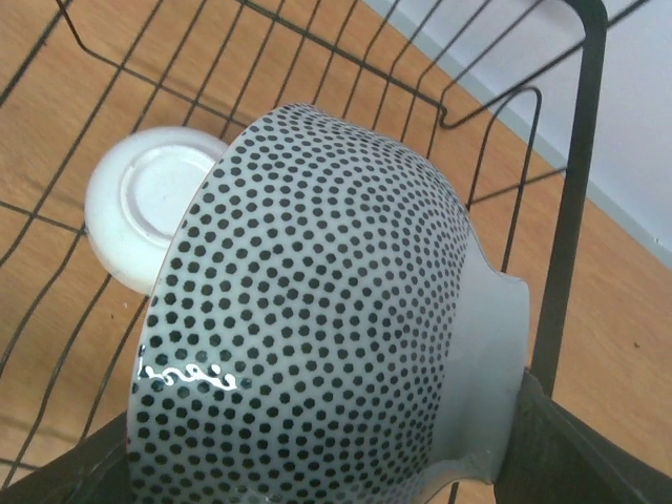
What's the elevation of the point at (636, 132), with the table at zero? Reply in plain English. Its height is 73 millimeters.
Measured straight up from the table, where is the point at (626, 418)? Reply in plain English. It's 0 millimeters up.
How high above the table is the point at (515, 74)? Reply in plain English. Its height is 41 millimeters.
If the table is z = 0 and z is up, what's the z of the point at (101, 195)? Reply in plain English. Its height is 65 millimeters.
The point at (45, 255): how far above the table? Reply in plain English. It's 0 millimeters up.
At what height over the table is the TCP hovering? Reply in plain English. I'd estimate 215 millimeters.
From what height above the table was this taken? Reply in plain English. The camera is at 310 millimeters.
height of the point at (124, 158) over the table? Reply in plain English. It's 70 millimeters up.
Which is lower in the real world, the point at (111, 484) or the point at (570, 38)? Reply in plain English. It's the point at (570, 38).
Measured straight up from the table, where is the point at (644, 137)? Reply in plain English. Its height is 74 millimeters.
